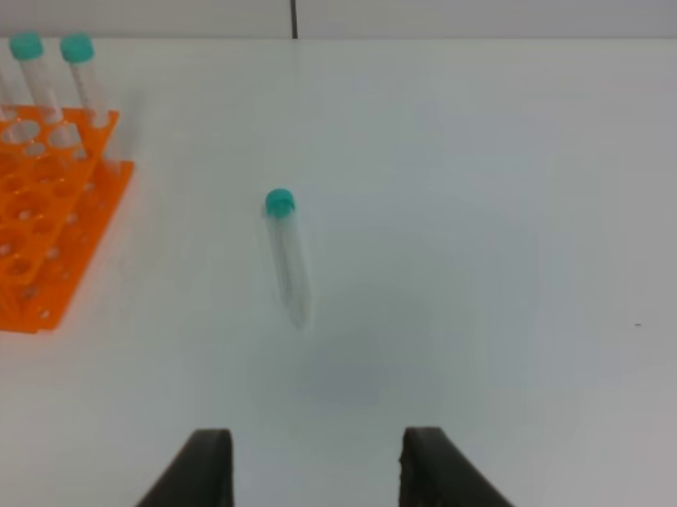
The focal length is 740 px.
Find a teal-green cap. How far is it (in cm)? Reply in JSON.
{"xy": [75, 47], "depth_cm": 47.5}
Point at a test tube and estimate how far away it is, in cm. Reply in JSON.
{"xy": [280, 202], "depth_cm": 52.5}
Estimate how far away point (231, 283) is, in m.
0.494
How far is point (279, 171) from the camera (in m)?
0.565
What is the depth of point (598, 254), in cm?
49.9
